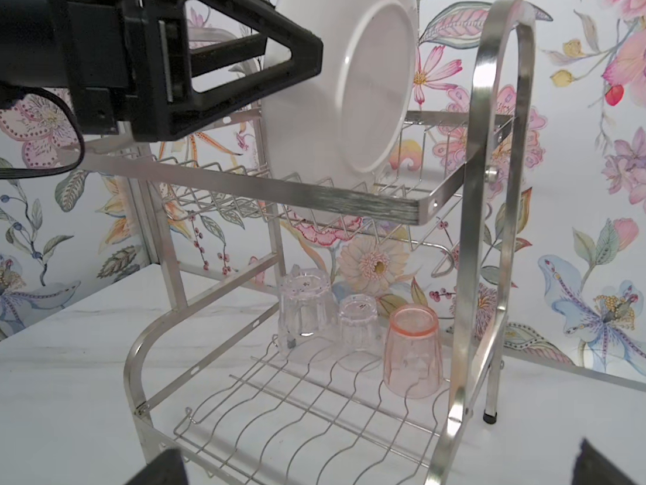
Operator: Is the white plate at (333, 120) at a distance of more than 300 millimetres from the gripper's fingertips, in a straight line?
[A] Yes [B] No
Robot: [B]
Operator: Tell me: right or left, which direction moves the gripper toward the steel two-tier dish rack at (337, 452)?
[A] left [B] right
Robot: [A]
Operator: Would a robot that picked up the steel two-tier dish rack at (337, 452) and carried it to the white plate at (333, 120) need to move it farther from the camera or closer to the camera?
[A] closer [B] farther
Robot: [A]
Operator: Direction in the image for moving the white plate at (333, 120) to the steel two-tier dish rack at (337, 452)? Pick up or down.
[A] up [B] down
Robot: [B]
